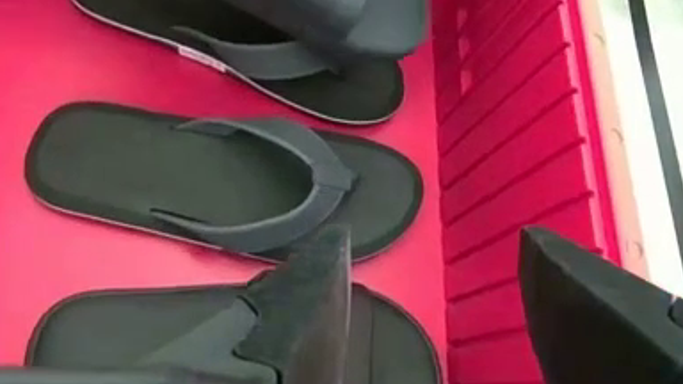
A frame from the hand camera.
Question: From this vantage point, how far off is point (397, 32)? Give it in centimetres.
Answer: 39.6 centimetres.

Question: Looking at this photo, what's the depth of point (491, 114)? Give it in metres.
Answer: 0.421 metres.

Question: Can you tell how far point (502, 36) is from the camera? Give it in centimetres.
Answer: 42.1 centimetres.

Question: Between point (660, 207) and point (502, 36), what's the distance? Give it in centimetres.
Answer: 148.6 centimetres.

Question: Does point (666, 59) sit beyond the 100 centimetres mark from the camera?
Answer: Yes.

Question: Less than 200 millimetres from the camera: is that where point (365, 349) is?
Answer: No.

